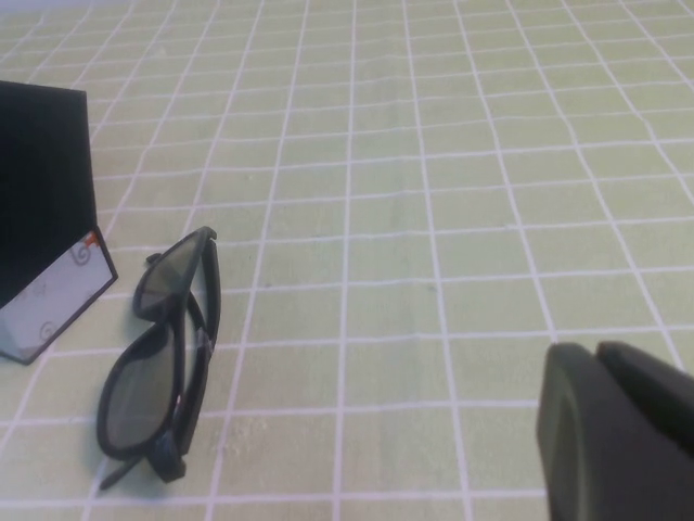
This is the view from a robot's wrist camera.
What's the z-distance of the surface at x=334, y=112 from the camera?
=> 53.0cm from the camera.
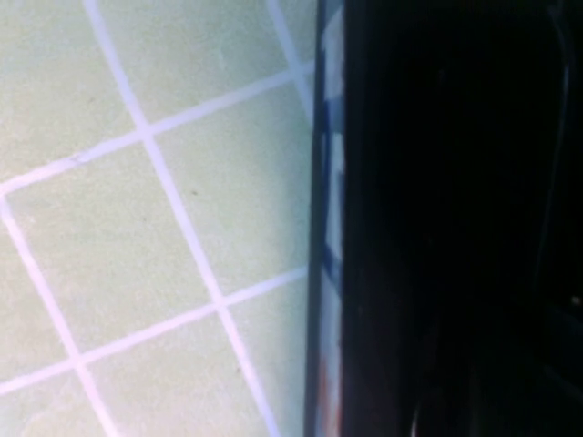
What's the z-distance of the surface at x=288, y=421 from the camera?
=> 15.5cm from the camera.
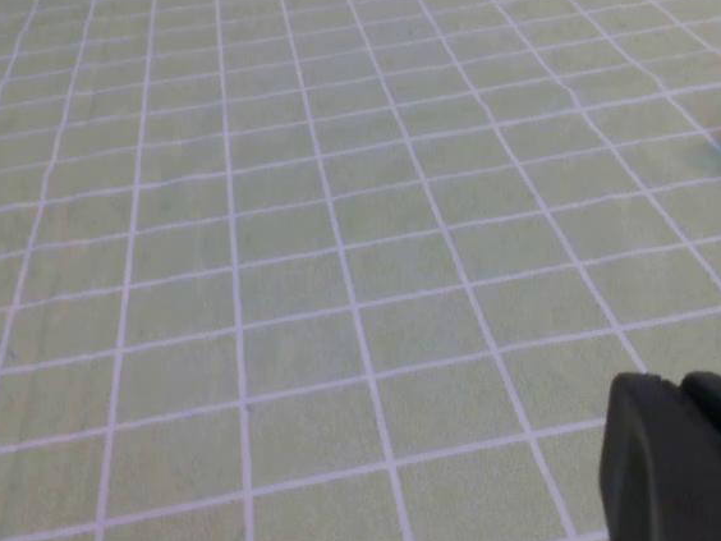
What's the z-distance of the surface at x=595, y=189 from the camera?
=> 37.1cm from the camera.
